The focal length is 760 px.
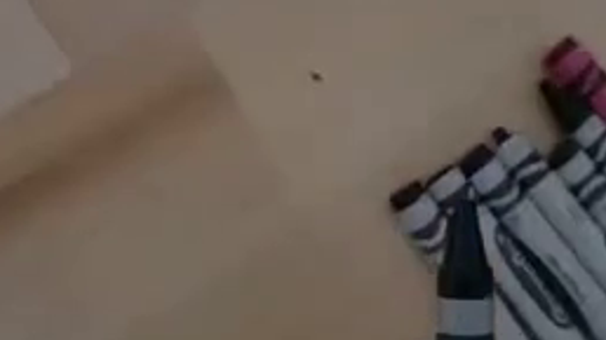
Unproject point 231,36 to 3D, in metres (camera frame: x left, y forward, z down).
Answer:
(0.015, 0.172, -0.029)

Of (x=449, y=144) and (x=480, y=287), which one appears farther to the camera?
(x=449, y=144)

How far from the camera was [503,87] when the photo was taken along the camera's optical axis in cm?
17.4

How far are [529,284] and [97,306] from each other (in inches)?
3.68

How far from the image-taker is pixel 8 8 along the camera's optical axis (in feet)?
0.56

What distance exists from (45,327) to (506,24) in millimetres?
121

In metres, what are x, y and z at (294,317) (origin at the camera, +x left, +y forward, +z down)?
(0.002, 0.166, 0.033)

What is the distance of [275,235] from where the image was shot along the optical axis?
0.551 feet

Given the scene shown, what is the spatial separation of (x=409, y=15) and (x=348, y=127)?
0.03 metres

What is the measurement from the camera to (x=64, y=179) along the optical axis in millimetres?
167

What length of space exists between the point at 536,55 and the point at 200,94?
77 millimetres

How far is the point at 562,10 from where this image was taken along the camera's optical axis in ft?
0.58

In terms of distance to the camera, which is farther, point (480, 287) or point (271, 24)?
point (271, 24)

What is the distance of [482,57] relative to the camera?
0.17 metres

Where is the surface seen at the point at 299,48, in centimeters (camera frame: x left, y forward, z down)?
(0.0, 17.2, -2.6)

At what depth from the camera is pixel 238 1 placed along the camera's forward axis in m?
0.17

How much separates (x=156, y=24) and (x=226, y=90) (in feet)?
0.07

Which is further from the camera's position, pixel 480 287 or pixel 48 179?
pixel 48 179

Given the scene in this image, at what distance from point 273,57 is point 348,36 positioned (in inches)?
0.68

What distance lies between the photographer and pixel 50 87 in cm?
16.9

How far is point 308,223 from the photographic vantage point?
0.553 ft
